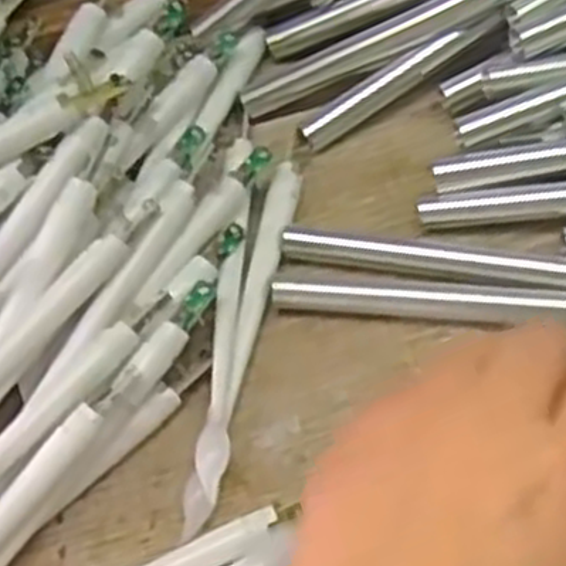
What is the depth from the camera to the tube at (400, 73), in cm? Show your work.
Opposite edges: (299, 147), (498, 10)
Physical size across the line of sight: about 9.4 cm
Apparent size = sqrt((498 - 299)^2 + (147 - 10)^2) = 242 px
Focal length: about 1030 px
Distance from the camera = focal length * physical size / apparent size = 1030 * 9.4 / 242 = 40.0 cm
